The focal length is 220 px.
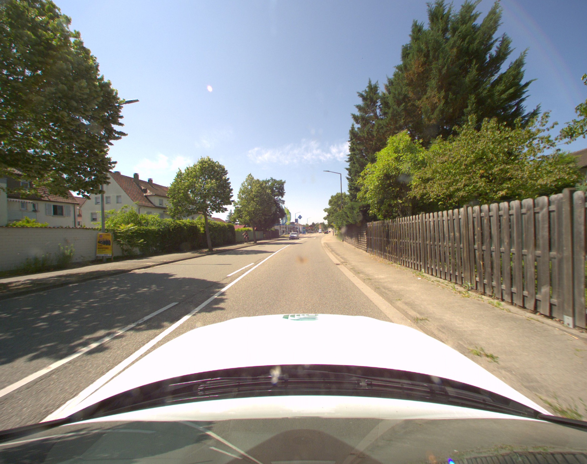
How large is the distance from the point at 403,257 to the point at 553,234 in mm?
5220

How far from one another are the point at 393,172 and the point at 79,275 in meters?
11.9

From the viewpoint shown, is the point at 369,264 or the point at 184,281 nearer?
the point at 184,281

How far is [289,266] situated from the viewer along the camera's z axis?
9472 millimetres

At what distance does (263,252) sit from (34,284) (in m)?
10.9

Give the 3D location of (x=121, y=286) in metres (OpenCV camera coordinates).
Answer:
(-4.88, 1.53, 6.10)

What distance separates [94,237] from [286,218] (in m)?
57.0

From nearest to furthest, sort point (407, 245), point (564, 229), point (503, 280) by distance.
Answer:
1. point (564, 229)
2. point (503, 280)
3. point (407, 245)

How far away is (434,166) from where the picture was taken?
6742 millimetres

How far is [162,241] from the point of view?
54.7 ft

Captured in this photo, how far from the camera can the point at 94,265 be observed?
971 centimetres

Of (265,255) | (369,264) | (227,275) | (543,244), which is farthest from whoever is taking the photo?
(265,255)

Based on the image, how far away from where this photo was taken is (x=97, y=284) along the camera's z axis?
6.36 meters

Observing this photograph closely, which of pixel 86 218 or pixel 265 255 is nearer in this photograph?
pixel 265 255

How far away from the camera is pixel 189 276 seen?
753cm

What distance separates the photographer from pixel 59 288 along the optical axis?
6.00 m

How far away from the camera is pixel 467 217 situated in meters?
4.95

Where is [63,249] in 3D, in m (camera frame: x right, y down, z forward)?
(-11.21, 0.89, 10.51)

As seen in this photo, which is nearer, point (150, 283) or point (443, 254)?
point (443, 254)

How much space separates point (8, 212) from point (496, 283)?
106 feet

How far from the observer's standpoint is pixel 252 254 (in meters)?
14.8

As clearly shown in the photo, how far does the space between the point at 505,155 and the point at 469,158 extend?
1119 mm

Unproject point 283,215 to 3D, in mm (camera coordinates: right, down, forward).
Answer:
(-3973, -4203, 60827)
